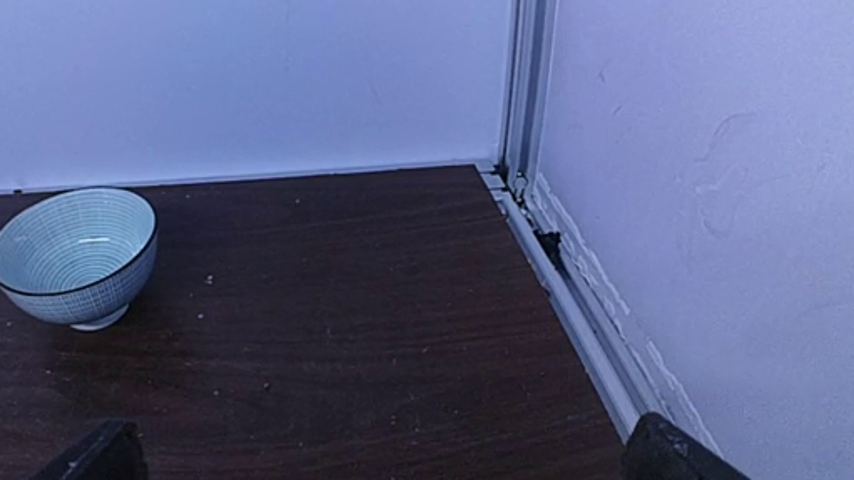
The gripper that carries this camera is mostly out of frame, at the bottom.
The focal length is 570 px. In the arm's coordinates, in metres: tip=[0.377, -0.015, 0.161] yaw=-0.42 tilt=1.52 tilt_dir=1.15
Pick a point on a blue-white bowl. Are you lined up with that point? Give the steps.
Blue-white bowl: at (74, 253)
Going straight down, the gripper lands: below the image
Offset right in the image ≈ -0.206 m
Offset up in the image ≈ 0.218 m
Image right, in the arm's axes = (cos(yaw), sin(yaw)) = (cos(-0.42), sin(-0.42)) = (0.913, -0.408)
Image up, in the arm's axes = (-sin(yaw), cos(yaw)) = (0.408, 0.913)
Move = offset right × image right + offset up × image up = -0.206 × (0.913, -0.408) + 0.218 × (0.408, 0.913) = (-0.099, 0.283) m
New position = tip + move = (0.377, -0.015) + (-0.099, 0.283) = (0.278, 0.268) m
Length of the move = √((-0.099)² + 0.283²) = 0.300 m
Lined up (within 0.02 m)? 0.300 ≥ 0.02, so no
